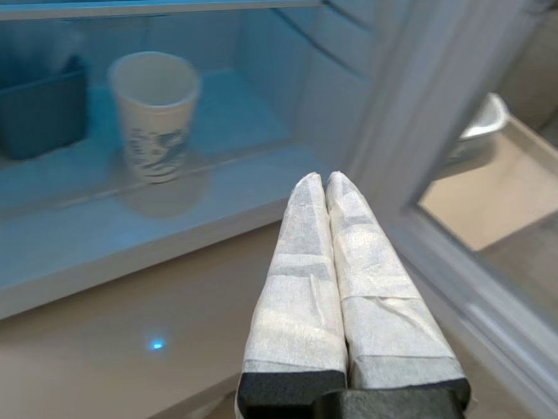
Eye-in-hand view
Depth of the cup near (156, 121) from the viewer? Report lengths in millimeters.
around 340 millimeters
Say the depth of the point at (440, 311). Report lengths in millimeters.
around 377 millimeters
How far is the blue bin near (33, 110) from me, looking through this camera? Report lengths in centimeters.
around 36.5 centimeters
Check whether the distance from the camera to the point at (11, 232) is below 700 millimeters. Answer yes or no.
yes
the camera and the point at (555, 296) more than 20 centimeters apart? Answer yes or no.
yes
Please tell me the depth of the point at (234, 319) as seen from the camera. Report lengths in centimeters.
around 39.2 centimeters
